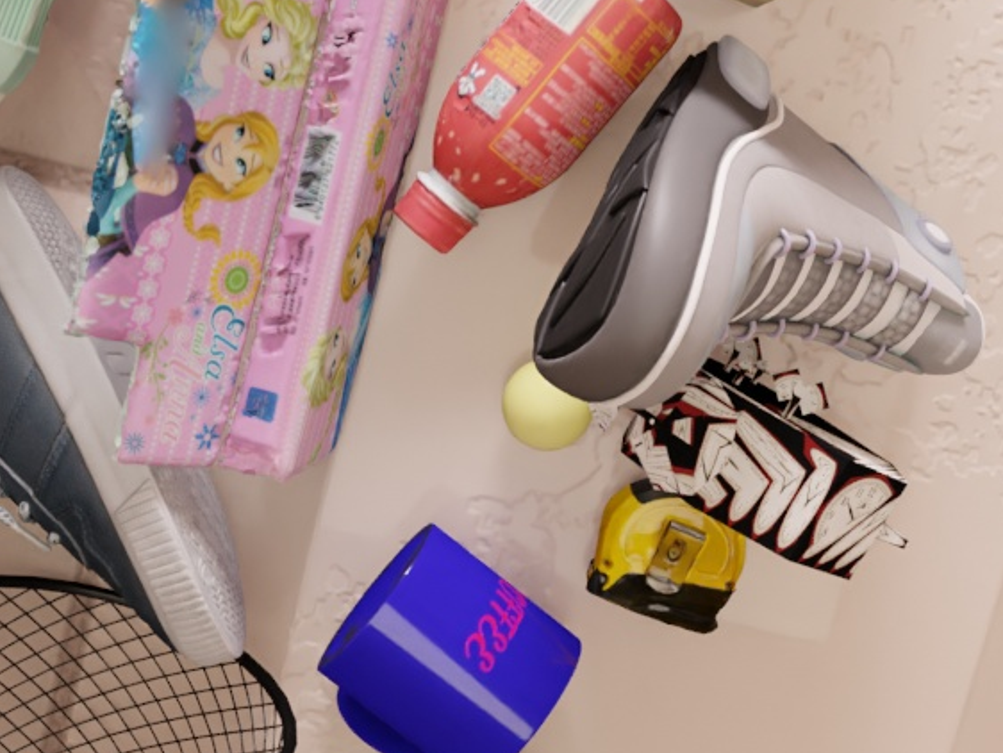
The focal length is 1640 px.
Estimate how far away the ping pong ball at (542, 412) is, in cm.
70.8
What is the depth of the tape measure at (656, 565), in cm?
72.2
